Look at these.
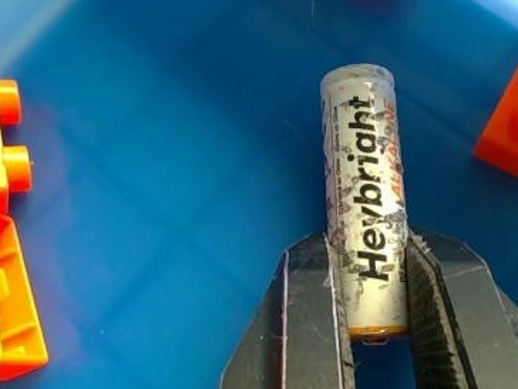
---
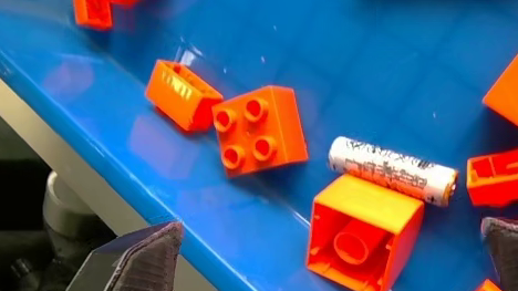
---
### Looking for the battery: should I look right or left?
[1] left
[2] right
[2]

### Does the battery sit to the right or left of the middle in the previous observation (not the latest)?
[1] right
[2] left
[1]

